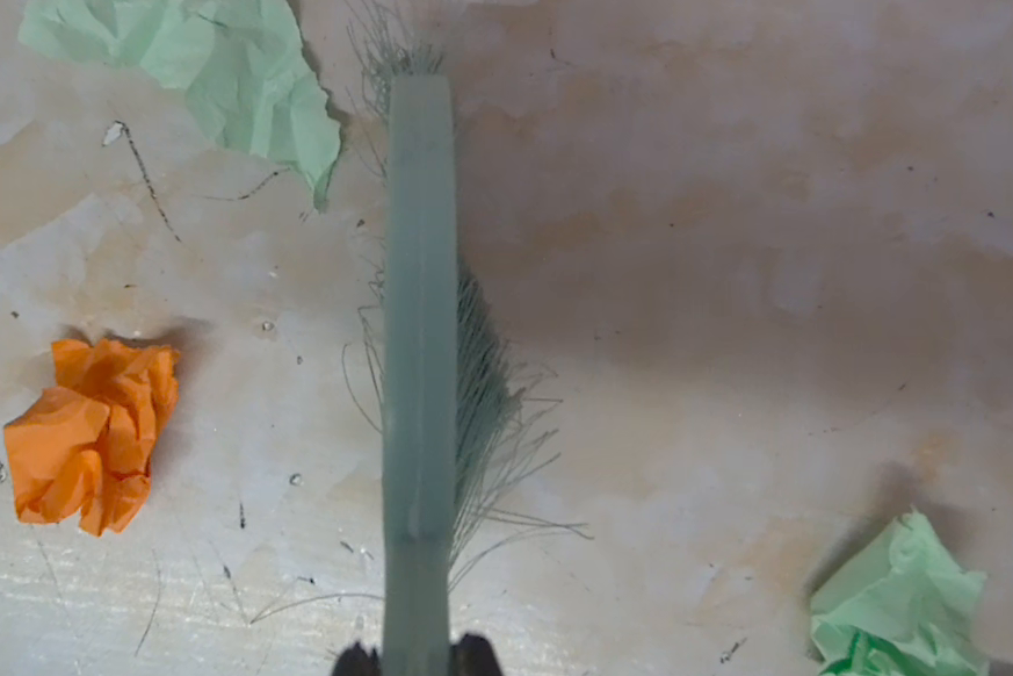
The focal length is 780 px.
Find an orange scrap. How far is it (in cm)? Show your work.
Position in the image: (78, 443)
Opposite edges: (16, 419), (155, 445)
Apparent size = √((155 - 16)² + (445 - 419)²) = 141 px
Physical size ≈ 3.3 cm
Distance from the camera = focal length · physical size / apparent size = 780 · 3.3 / 141 = 18.3 cm
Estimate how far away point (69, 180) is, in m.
0.21
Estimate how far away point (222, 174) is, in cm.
21.3
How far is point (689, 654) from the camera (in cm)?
21.0
